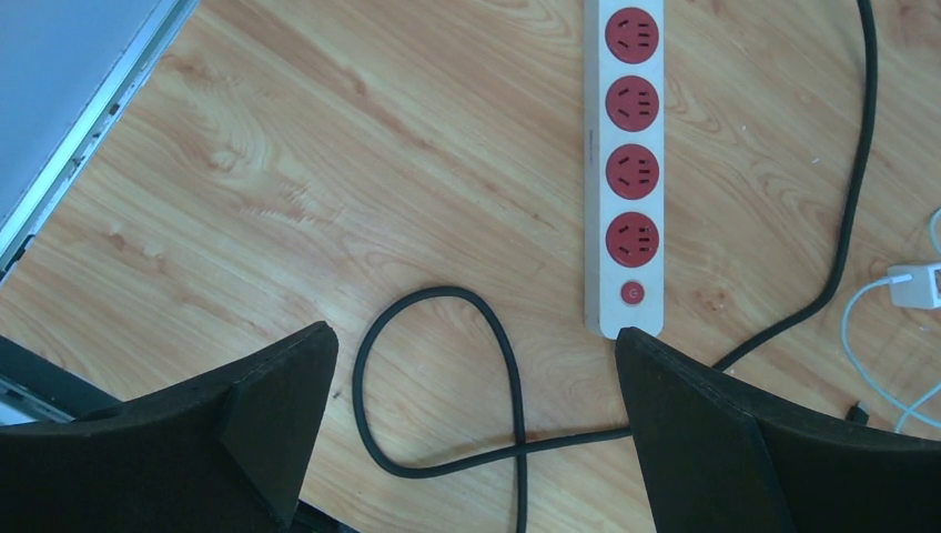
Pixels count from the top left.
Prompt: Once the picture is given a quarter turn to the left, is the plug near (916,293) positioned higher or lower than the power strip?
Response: Higher

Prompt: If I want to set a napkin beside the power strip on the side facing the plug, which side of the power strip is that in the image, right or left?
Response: Right

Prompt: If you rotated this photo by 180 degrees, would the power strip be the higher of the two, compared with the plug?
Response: No

